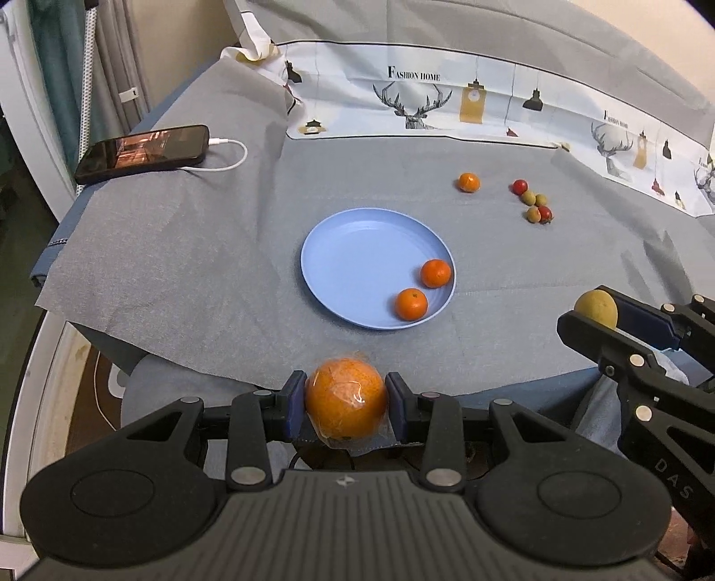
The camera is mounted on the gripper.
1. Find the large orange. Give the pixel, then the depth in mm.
(345,404), 120mm
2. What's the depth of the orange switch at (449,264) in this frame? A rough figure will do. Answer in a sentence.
This photo doesn't show any orange switch.
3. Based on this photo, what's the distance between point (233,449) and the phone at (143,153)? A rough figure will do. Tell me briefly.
Around 357mm, point to point.
